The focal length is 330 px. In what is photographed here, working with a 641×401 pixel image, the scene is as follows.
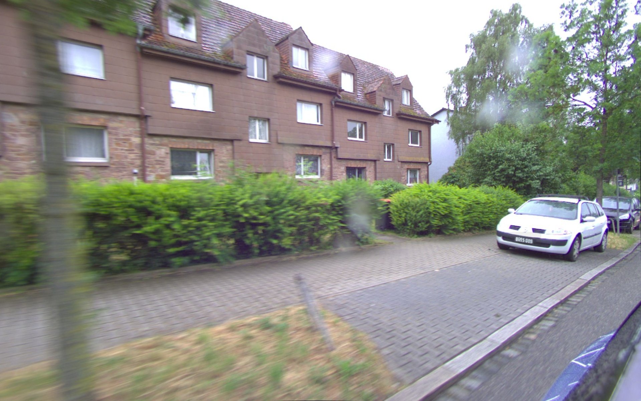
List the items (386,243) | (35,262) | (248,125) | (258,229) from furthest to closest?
1. (248,125)
2. (386,243)
3. (258,229)
4. (35,262)

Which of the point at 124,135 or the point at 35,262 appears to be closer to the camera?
the point at 35,262

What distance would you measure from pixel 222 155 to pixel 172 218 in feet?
30.4

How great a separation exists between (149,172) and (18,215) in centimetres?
853

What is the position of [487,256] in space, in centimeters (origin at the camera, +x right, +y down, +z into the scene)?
(399, 135, 772)

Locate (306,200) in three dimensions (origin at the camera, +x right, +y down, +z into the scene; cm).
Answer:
(-19, 7, 691)

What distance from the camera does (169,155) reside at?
1264 centimetres

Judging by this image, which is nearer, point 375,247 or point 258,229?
point 258,229

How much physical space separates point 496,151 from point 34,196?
19029 millimetres

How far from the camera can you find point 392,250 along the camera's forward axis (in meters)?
7.92

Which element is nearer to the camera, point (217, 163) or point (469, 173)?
point (217, 163)

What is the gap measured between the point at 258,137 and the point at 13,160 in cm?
846

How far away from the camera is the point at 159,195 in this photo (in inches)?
202

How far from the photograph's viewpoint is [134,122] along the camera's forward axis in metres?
11.9

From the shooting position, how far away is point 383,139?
68.2 feet

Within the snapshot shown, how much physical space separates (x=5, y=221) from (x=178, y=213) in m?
2.07

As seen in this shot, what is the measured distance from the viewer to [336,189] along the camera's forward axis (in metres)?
8.14

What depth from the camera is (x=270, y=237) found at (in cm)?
650

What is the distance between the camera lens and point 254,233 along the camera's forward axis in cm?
650

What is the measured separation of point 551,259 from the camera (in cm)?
771

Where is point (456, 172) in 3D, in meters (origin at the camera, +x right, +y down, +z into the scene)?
(9.56, -1.61, 22.54)

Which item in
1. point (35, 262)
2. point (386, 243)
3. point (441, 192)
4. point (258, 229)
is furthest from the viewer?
point (441, 192)

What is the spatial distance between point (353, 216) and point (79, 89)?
6.62 m
